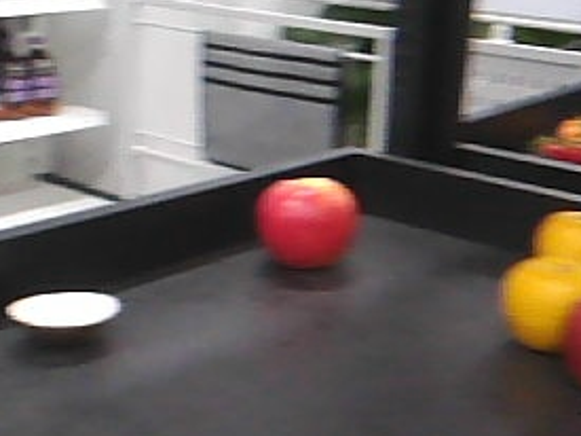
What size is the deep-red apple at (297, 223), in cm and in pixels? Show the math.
Actual span ≈ 9.7 cm
Endpoints: (256, 223), (358, 223)
Apparent span = 358 − 256 = 102 px
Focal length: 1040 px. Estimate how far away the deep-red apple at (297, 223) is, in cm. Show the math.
Depth = focal length × actual span ÷ apparent span = 1040 × 9.7 ÷ 102 = 98.9 cm
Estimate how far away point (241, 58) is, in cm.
223.7
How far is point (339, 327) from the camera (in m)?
0.893
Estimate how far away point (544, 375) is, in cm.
82.2
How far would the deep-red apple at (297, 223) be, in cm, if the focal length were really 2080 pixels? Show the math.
Depth = focal length × actual span ÷ apparent span = 2080 × 9.7 ÷ 102 = 197.8 cm
